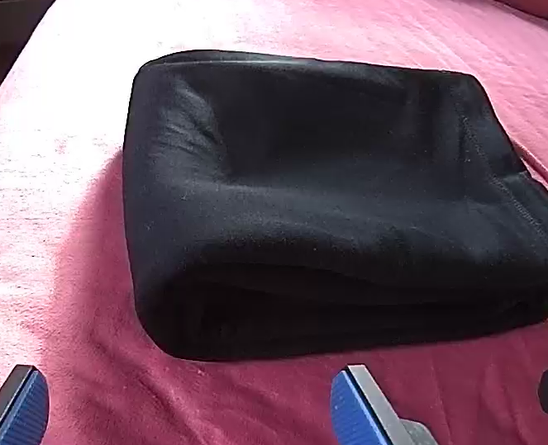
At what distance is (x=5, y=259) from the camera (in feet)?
0.991

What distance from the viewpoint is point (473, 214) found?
297mm

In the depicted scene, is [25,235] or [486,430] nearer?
[486,430]

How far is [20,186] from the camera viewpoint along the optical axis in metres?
0.357

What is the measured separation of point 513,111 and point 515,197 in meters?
0.327

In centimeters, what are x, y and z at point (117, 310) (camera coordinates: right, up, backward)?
(-9.2, -5.2, -28.6)

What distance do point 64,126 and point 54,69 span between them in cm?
13.5

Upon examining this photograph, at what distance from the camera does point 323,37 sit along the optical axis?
0.653m

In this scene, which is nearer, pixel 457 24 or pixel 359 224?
pixel 359 224

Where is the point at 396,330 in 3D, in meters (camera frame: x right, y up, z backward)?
(0.073, -0.063, -0.288)

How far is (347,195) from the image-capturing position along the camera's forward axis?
0.300m

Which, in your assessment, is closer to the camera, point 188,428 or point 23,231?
point 188,428

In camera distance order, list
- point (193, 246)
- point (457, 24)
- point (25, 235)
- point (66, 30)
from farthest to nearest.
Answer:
1. point (457, 24)
2. point (66, 30)
3. point (25, 235)
4. point (193, 246)

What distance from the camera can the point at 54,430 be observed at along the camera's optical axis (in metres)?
0.224

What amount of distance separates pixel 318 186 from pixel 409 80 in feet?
0.478

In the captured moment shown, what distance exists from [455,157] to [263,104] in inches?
5.63

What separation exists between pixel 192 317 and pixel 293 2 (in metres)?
0.661

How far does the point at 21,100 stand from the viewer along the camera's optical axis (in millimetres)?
458

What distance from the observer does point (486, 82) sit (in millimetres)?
638

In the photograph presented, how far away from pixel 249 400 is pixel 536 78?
70.4 cm

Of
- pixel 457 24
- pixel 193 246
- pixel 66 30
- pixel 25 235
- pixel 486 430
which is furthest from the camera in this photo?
pixel 457 24

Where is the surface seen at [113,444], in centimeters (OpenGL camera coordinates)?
(-7.7, -11.2, -22.6)

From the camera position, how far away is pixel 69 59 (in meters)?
0.534
